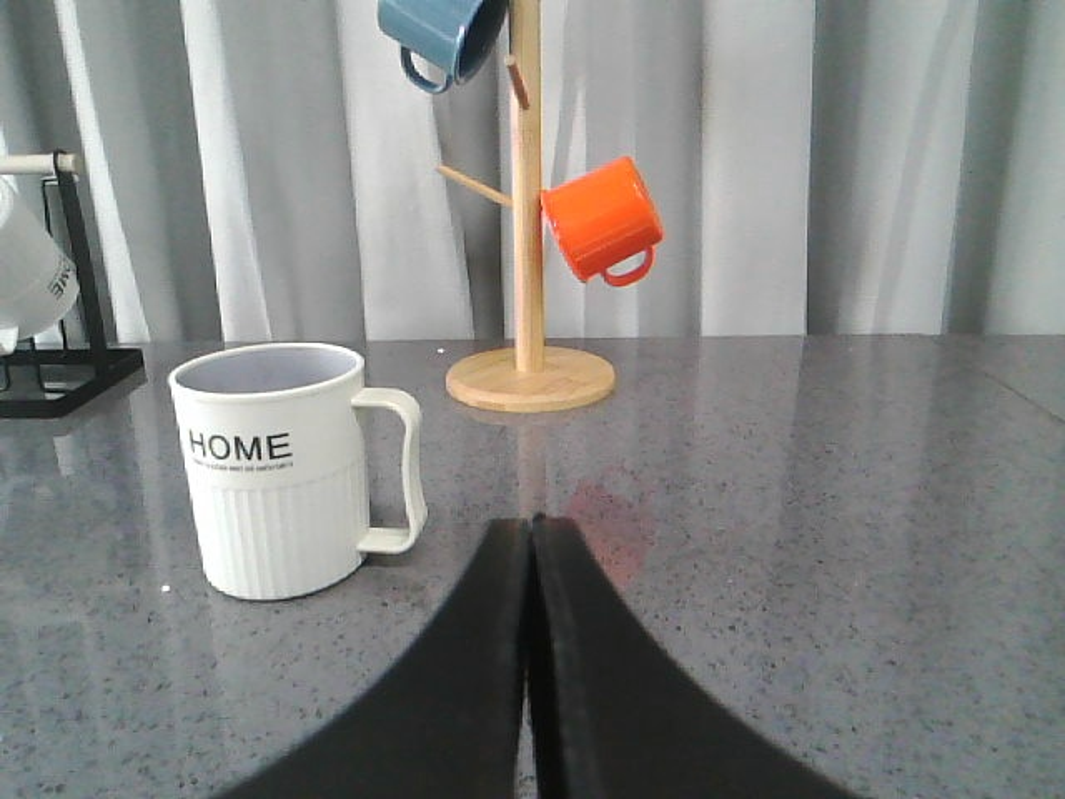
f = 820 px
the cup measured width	10.0 cm
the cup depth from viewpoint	34.2 cm
